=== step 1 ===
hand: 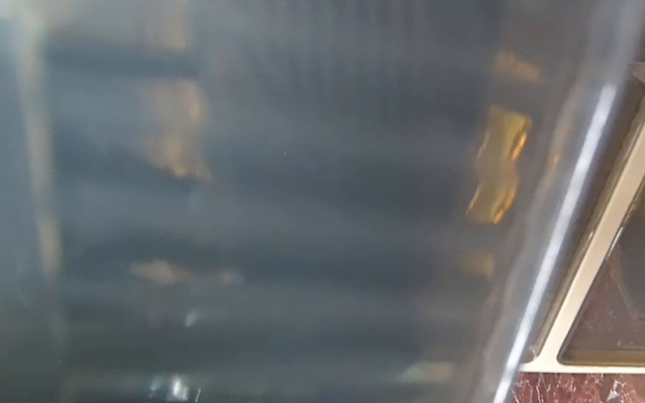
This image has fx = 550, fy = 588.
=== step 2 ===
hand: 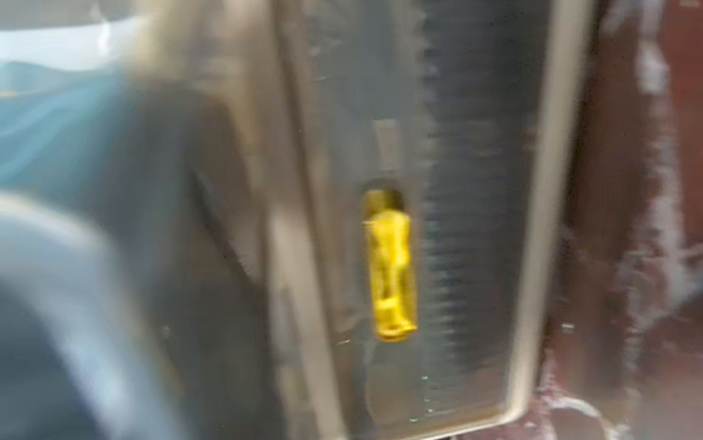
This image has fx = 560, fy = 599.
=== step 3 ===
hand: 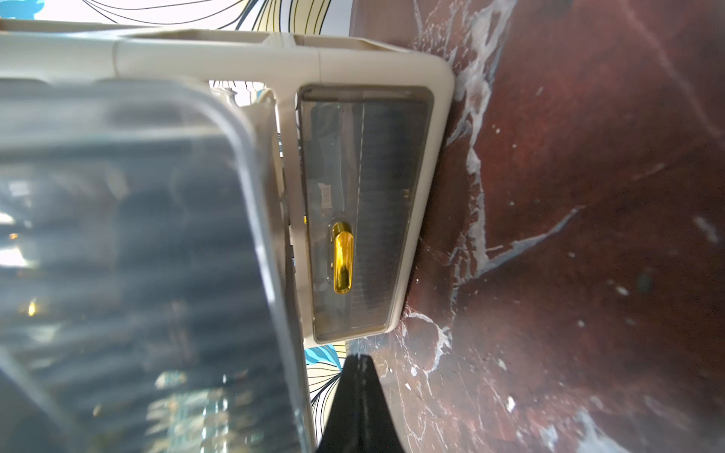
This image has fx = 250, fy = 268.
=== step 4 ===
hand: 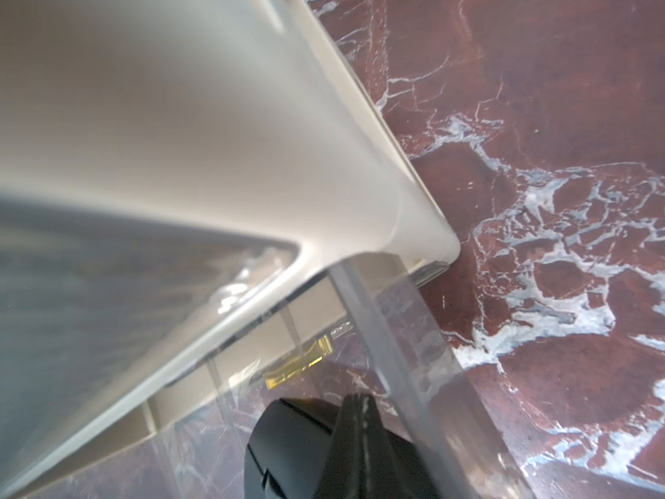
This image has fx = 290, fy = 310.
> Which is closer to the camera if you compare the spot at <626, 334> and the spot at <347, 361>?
That's the spot at <626, 334>.
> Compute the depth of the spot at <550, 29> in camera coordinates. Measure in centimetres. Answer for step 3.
I'd estimate 8 centimetres.
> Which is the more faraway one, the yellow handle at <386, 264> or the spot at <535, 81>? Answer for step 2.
The yellow handle at <386, 264> is the farther one.
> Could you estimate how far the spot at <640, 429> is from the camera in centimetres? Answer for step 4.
14 centimetres from the camera.
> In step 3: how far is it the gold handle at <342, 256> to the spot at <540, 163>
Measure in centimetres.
Best guess: 11 centimetres.
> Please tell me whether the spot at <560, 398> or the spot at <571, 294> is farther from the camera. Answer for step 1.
It's the spot at <560, 398>.
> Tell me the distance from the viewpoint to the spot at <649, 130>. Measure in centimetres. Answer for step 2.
Roughly 12 centimetres.
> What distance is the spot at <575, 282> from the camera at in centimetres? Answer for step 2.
I'd estimate 18 centimetres.
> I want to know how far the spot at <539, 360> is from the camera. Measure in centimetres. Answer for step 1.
20 centimetres or so.
